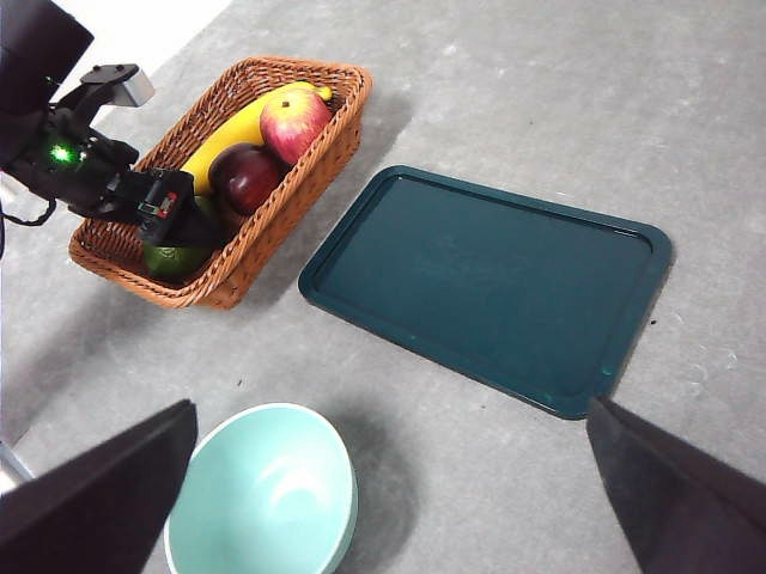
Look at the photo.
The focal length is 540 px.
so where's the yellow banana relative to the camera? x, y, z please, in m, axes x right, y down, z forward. [-0.156, -0.162, 0.556]
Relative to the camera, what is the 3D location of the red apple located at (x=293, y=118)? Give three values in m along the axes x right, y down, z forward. [-0.091, -0.154, 0.498]
